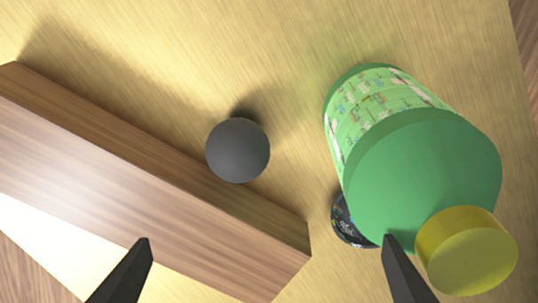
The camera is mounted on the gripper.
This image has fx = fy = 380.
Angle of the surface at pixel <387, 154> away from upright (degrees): 34
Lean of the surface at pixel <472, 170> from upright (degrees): 34
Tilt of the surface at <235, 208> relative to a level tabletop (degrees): 90
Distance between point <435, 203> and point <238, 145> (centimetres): 12.7
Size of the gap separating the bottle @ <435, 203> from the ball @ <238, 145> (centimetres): 3.7
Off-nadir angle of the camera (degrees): 24
